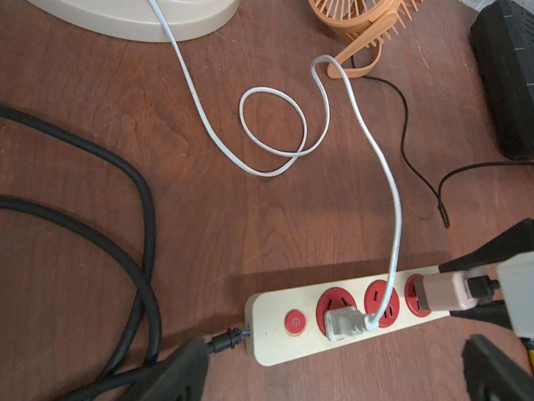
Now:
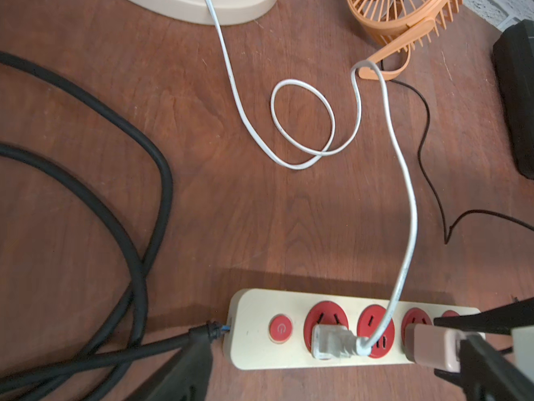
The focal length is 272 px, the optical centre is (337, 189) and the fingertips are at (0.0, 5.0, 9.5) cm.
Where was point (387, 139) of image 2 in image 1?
[362, 136]
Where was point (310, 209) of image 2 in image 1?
[285, 217]
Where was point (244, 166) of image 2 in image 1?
[213, 182]
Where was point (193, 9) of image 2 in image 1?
[148, 29]
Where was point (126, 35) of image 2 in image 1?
[80, 63]
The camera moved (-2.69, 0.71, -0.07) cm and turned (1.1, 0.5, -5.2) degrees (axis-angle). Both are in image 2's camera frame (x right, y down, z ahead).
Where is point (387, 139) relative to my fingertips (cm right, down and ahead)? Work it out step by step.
Match in image 1: (362, 136)
Lens distortion: small
With the camera's turn undone = (362, 136) rotated by (-1.1, -0.5, 5.2) degrees = (364, 144)
Parallax in x = 364 - 387 = -23 px
Pixels from centre = 364 - 337 = 27 px
Depth = (focal length · move right - pixels from centre · move ahead) / parallax = (272 · (-2.69) - 27 · (-0.07)) / (-23) = (-731.68 - (-1.89)) / (-23) = -729.79 / (-23) = 31.7 cm
Right of the camera ≈ 5.7 cm
Down from the camera ≈ -5.5 cm
From the fingertips = (right, down, depth) - fingertips = (5.7, -5.5, 31.7) - (0.0, 5.0, 9.5) = (5.7, -10.5, 22.2) cm
Between the fingers? no
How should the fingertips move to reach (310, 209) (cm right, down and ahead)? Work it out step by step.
Match in image 1: (285, 217)
Lens distortion: small
With the camera's turn undone = (285, 217) rotated by (-1.1, -0.5, 5.2) degrees = (280, 217)
Parallax in x = 280 - 310 = -30 px
Pixels from centre = 280 - 337 = -57 px
Depth = (focal length · move right - pixels from centre · move ahead) / parallax = (272 · (-2.69) - (-57) · (-0.07)) / (-30) = (-731.68 - 3.99) / (-30) = -735.67 / (-30) = 24.5 cm
Right of the camera = (x - centre x) · depth / focal length = (310 - 337) · 24.5 / 272 = -2.4 cm
Down from the camera = (y - centre y) · depth / focal length = (209 - 189) · 24.5 / 272 = 1.8 cm
From the fingertips = (right, down, depth) - fingertips = (-2.4, 1.8, 24.5) - (0.0, 5.0, 9.5) = (-2.4, -3.2, 15.0) cm
Between the fingers? no
